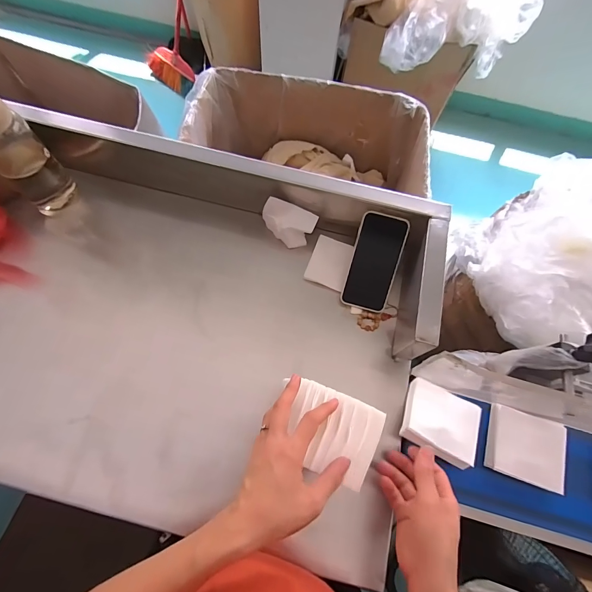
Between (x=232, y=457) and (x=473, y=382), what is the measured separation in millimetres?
375

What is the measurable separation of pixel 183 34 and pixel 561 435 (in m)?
2.44

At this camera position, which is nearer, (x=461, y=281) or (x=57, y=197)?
(x=57, y=197)

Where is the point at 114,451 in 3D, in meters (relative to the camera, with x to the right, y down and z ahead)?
(-0.248, 0.212, 0.460)

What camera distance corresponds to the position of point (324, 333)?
561 millimetres

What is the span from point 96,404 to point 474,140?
7.152ft

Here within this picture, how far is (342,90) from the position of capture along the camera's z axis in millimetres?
882

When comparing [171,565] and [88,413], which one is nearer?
[171,565]

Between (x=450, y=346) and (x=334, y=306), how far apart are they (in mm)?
636

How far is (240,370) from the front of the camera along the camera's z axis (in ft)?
1.79

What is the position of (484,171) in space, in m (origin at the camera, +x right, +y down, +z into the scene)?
(1.013, -0.671, 1.815)

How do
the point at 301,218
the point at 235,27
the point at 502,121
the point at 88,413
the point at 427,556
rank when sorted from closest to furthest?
the point at 427,556
the point at 88,413
the point at 301,218
the point at 235,27
the point at 502,121

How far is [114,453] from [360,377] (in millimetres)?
368

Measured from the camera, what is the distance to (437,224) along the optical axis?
50.5 centimetres

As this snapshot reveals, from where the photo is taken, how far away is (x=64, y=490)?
0.44 metres

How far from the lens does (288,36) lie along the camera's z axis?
146.3 cm

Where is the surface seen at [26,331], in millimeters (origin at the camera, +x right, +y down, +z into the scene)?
(-417, 54, 522)

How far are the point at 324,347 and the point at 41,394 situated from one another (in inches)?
16.33

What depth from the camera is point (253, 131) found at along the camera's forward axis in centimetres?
100.9

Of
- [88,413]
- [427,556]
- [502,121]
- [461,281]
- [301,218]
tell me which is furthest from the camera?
[502,121]

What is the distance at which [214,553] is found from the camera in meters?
0.30

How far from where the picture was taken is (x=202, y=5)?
143.3cm

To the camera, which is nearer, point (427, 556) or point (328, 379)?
point (427, 556)
